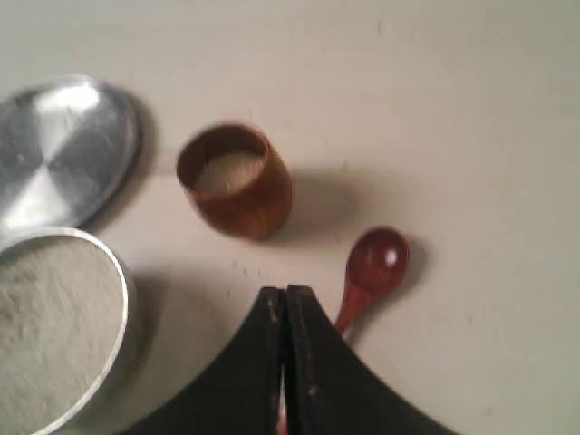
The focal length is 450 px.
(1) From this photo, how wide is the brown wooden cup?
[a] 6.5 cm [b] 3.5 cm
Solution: [a]
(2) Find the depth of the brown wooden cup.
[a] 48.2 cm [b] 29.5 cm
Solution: [b]
